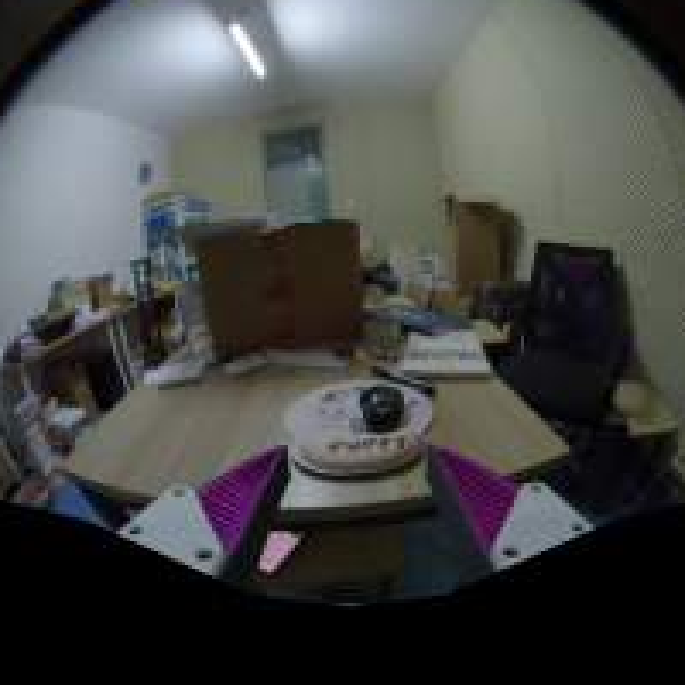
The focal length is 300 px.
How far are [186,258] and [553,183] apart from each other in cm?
372.5

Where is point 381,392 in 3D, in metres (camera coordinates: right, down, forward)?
(0.059, 0.075, 0.443)

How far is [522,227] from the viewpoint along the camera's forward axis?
73.56 inches

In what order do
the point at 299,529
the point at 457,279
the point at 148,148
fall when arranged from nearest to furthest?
the point at 299,529 → the point at 457,279 → the point at 148,148

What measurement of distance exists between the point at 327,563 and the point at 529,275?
2.237m

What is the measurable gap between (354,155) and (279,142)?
3.665 ft

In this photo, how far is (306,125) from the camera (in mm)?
3438

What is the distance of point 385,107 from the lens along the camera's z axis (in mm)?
3327

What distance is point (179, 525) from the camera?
72mm

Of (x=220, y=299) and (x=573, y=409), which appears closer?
(x=220, y=299)

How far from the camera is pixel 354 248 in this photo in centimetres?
72.8

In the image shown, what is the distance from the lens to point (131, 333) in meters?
2.633

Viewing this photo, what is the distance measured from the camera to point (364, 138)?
11.503 ft

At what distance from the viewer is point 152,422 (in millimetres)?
462

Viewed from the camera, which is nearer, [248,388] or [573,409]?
[248,388]

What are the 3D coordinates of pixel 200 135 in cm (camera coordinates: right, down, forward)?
(-225.5, -320.9, 341.6)

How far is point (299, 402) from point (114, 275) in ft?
10.831

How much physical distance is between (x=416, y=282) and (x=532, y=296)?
2529 millimetres

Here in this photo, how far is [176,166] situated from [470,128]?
4.203 meters

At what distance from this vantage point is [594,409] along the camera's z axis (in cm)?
72.6

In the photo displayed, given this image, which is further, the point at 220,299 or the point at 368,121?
the point at 368,121

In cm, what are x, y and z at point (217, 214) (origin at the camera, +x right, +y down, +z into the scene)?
(-184.1, -186.2, 382.3)

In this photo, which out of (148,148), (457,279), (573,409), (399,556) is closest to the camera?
(399,556)
